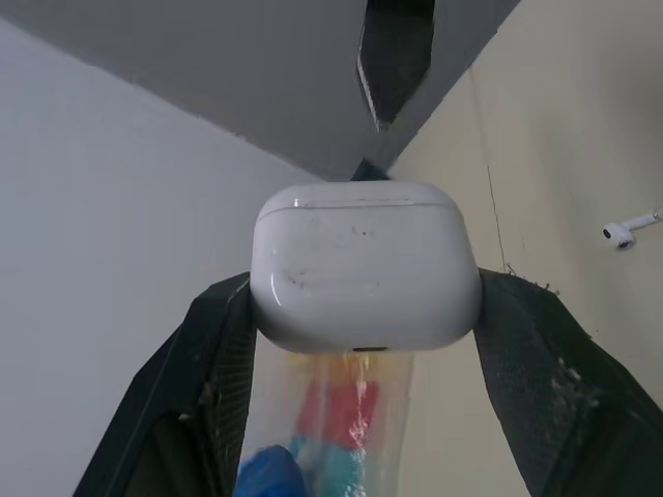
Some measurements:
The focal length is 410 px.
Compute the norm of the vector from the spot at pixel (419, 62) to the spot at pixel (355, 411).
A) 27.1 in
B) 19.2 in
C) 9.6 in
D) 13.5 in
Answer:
D
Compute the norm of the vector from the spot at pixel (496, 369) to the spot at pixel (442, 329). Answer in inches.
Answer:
0.5 in
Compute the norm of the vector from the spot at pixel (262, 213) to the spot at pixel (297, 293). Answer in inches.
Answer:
1.0 in
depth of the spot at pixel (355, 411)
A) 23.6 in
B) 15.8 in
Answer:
B
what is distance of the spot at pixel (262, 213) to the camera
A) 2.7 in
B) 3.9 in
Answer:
B
